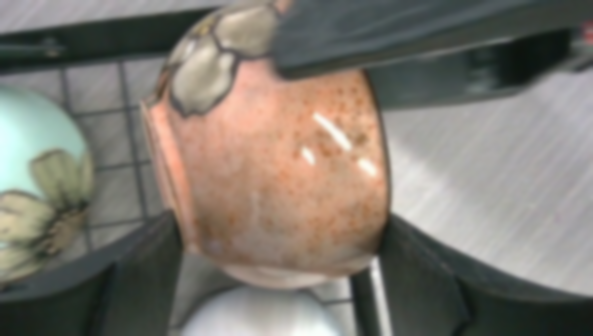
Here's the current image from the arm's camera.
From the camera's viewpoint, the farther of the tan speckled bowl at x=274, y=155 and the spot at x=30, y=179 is the spot at x=30, y=179.
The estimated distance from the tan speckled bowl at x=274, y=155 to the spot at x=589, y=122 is 30 cm.
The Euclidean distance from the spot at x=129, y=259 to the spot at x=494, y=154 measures 27 cm.
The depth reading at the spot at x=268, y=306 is 20 cm.
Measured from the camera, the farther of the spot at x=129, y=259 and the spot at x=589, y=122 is the spot at x=589, y=122.
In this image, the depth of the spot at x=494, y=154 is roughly 28 cm.
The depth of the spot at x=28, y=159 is 19 cm.
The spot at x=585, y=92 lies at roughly 29 cm from the camera.
